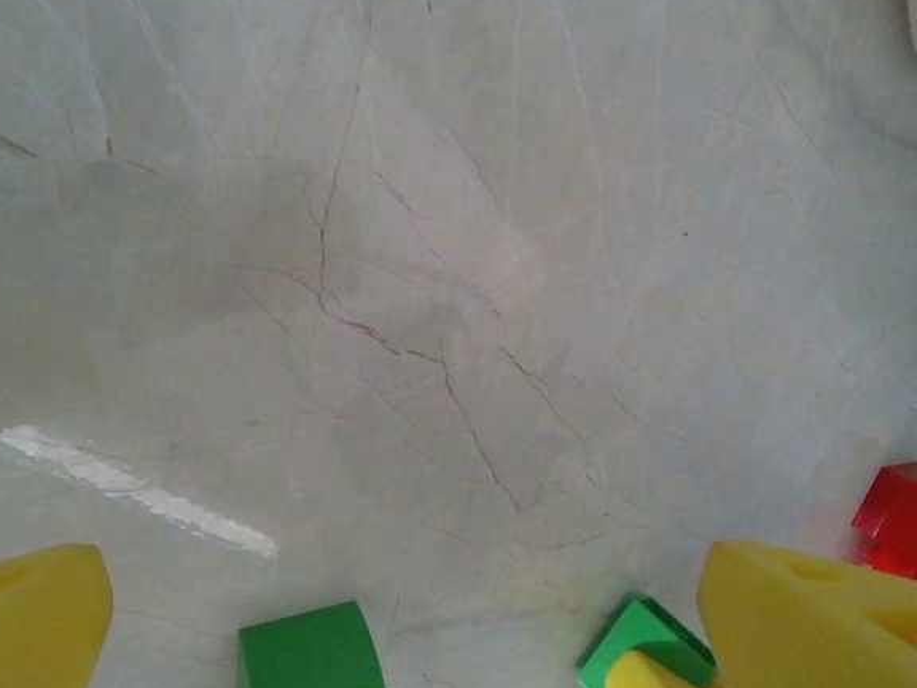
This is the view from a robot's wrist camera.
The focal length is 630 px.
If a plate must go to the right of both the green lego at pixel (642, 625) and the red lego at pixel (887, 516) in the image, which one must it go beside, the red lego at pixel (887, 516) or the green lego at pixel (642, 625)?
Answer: the red lego
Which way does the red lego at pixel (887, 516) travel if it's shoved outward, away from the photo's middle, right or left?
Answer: right
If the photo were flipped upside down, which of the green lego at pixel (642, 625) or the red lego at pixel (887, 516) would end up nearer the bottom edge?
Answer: the red lego
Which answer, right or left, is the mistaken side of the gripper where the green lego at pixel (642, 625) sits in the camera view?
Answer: left
